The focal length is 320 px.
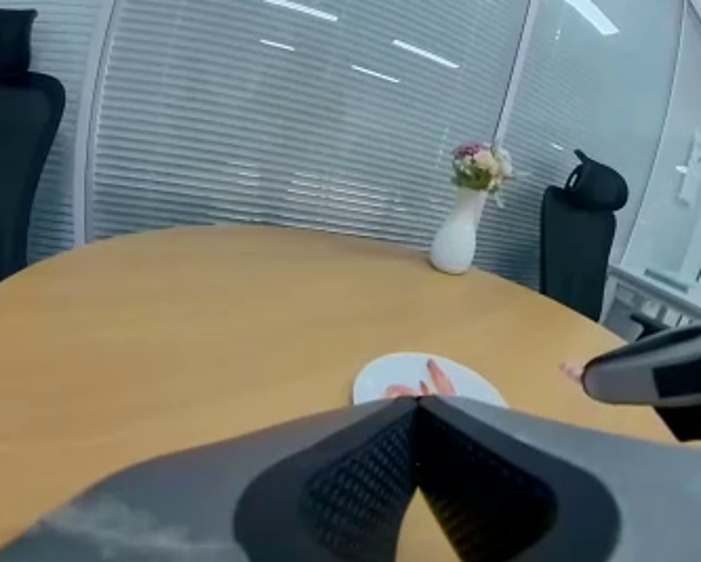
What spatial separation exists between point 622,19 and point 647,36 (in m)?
0.23

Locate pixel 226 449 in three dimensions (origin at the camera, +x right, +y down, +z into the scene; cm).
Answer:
(-3.2, 4.4, 7.8)

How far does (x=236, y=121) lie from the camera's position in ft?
2.24

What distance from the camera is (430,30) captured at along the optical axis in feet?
2.17

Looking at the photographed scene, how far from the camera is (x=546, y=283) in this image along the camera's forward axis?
0.83m

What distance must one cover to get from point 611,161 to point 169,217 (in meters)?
1.58

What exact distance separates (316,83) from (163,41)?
377mm

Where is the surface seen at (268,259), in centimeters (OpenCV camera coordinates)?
(-14.6, -3.5, 56.6)

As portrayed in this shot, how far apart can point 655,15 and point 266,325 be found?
192.7 cm

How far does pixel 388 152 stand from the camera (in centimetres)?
79.6

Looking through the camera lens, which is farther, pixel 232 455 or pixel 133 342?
pixel 133 342

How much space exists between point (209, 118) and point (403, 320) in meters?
0.63

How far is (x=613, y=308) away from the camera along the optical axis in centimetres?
127.2

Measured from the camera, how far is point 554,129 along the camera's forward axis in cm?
85.5

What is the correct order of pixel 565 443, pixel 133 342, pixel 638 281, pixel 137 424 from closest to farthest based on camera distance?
1. pixel 565 443
2. pixel 137 424
3. pixel 133 342
4. pixel 638 281

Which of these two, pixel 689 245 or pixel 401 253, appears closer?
pixel 401 253

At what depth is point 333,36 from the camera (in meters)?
0.64

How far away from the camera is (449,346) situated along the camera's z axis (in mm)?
406

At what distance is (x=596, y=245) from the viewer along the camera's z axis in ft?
2.98

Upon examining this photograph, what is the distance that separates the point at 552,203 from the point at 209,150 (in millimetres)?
938

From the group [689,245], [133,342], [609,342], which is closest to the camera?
[133,342]

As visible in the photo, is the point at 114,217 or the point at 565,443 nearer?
the point at 565,443

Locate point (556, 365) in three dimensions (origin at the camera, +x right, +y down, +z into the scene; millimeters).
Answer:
(287, 130, 394)
